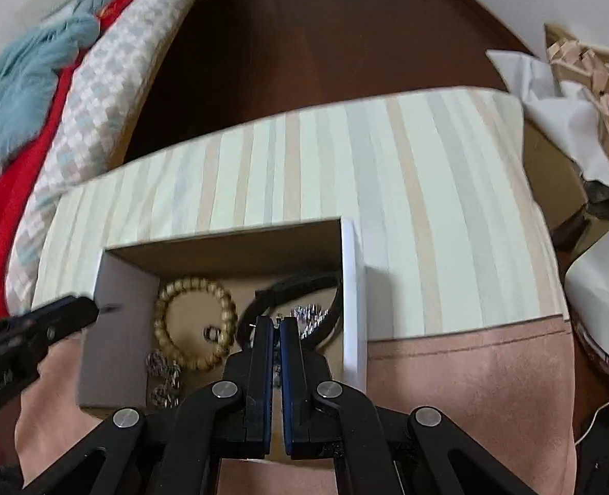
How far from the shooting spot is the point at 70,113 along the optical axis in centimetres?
44.9

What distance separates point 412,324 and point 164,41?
33.48 inches

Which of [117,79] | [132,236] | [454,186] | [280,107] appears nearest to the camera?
[454,186]

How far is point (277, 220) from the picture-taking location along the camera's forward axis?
249 millimetres

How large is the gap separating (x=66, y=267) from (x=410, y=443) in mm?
405

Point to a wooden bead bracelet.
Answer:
(196,302)

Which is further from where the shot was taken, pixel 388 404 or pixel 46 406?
pixel 46 406

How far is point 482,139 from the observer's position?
22.5 cm

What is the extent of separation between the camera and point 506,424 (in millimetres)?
146

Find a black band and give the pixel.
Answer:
(294,287)

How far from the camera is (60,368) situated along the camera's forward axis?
0.246 m

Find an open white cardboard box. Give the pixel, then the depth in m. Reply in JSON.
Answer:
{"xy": [353, 287], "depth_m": 0.139}

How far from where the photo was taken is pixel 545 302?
16.7cm

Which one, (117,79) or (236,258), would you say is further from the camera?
(117,79)

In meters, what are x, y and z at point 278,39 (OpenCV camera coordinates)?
(-0.093, -0.883, 1.138)

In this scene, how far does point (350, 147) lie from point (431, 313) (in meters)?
0.148

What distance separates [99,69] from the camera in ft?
1.650

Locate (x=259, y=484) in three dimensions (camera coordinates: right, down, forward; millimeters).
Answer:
(-26, 163, 171)

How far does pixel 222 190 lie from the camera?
27.8 centimetres

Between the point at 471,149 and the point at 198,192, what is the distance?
0.806ft
